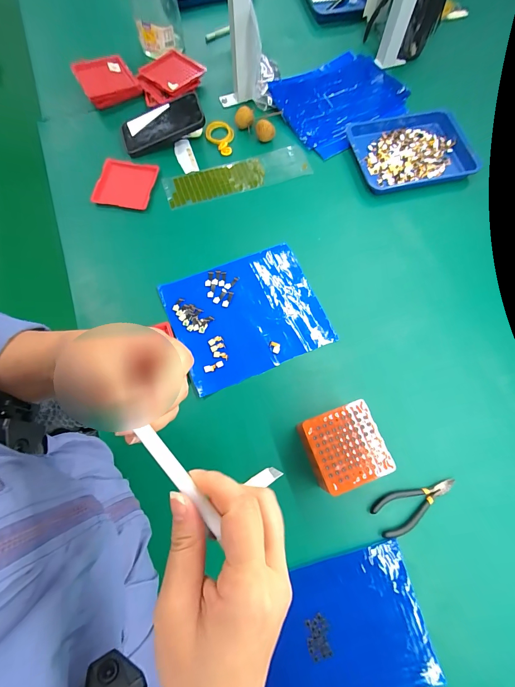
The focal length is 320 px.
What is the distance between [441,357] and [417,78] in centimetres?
65.8

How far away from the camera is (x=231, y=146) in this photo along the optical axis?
0.605m

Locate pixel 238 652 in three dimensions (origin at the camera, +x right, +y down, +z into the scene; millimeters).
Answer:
(-8, 131, 134)

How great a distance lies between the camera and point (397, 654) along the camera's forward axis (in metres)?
0.365

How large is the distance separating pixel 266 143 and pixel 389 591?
2.416 ft

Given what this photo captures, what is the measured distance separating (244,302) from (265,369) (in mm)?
115

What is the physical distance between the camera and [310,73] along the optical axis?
67.2 centimetres

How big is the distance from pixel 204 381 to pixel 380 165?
516 millimetres

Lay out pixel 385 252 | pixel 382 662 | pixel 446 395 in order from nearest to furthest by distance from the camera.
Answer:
pixel 382 662 → pixel 446 395 → pixel 385 252

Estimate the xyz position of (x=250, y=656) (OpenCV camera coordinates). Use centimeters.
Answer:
(-0.3, 13.5, 13.7)

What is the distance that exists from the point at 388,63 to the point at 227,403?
788 mm

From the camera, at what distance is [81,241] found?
1.784 feet

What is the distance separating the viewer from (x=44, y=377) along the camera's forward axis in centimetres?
24.0

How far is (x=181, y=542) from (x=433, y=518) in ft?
1.317

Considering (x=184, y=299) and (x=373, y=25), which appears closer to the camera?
(x=184, y=299)

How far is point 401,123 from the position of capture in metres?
0.629

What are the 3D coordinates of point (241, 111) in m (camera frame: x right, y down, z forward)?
(-0.031, -0.445, 0.607)

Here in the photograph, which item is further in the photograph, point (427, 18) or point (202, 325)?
point (427, 18)

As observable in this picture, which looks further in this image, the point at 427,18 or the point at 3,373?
the point at 427,18

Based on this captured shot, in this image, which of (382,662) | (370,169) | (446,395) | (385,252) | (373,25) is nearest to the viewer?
(382,662)

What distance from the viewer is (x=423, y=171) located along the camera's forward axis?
0.591m

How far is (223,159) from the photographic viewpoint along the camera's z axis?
0.615 meters

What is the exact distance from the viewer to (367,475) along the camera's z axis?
36.7cm
